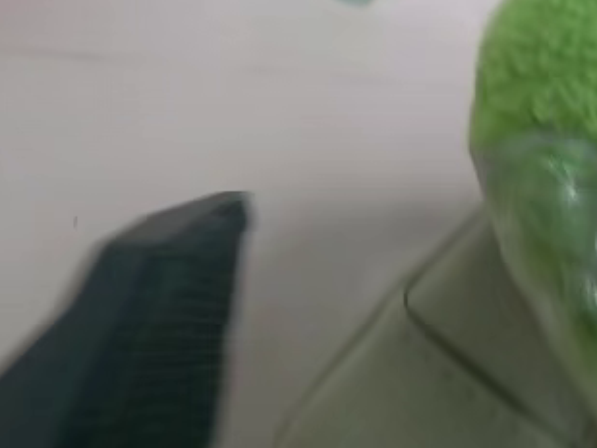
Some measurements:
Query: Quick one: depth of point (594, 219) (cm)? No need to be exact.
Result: 9 cm
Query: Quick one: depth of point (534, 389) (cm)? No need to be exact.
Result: 11 cm
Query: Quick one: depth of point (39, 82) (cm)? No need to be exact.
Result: 24 cm
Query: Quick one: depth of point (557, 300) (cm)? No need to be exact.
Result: 9 cm
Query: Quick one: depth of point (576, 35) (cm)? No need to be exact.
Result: 9 cm
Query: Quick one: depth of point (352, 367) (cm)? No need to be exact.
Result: 14 cm
